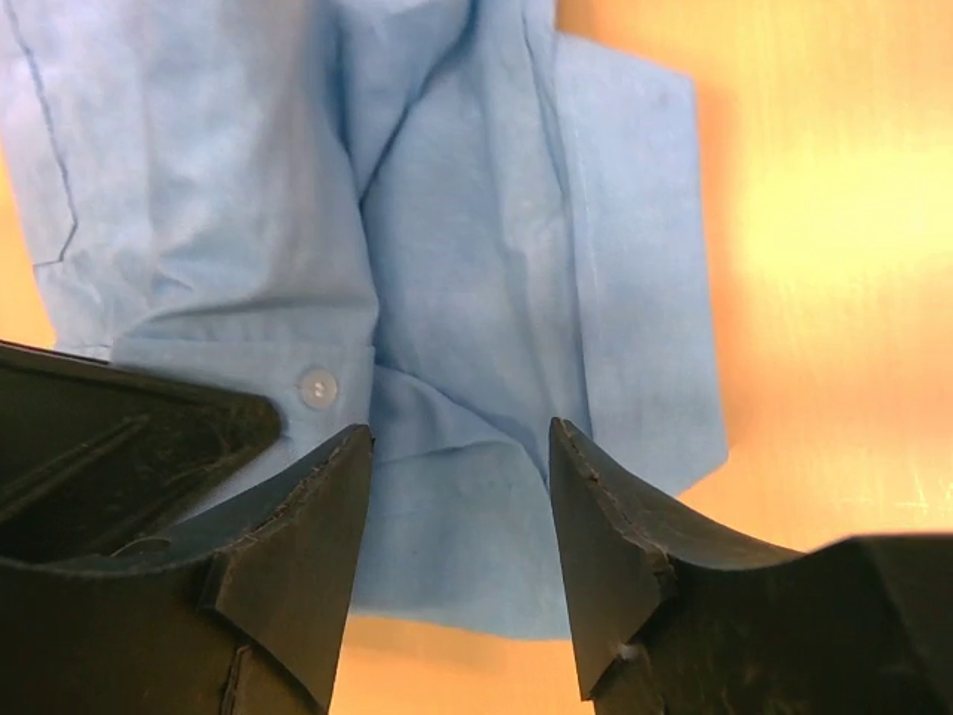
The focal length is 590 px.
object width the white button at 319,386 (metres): 0.011
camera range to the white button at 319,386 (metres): 0.162
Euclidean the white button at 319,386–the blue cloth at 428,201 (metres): 0.077
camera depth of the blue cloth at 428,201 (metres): 0.200
